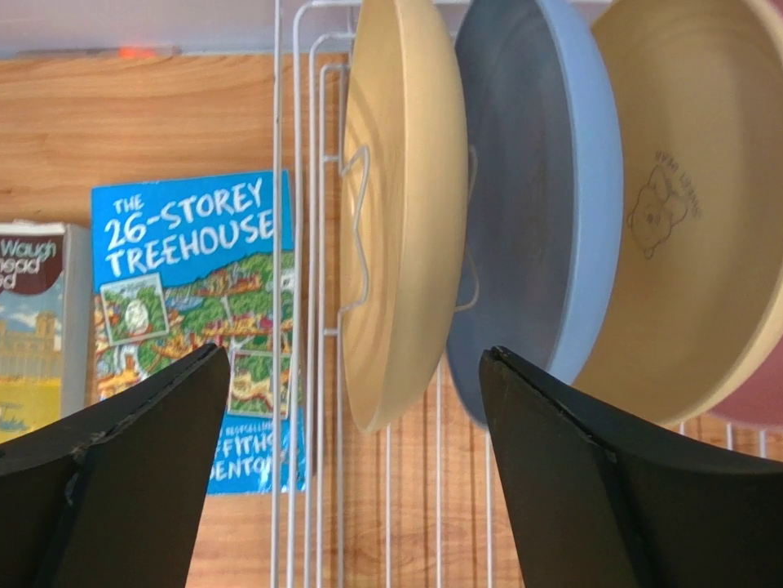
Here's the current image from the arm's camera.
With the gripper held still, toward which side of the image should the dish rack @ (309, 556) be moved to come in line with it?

right

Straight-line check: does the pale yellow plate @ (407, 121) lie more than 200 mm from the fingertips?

no

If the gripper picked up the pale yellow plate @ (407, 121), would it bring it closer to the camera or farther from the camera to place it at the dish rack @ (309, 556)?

farther

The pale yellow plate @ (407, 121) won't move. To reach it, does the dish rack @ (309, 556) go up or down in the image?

up

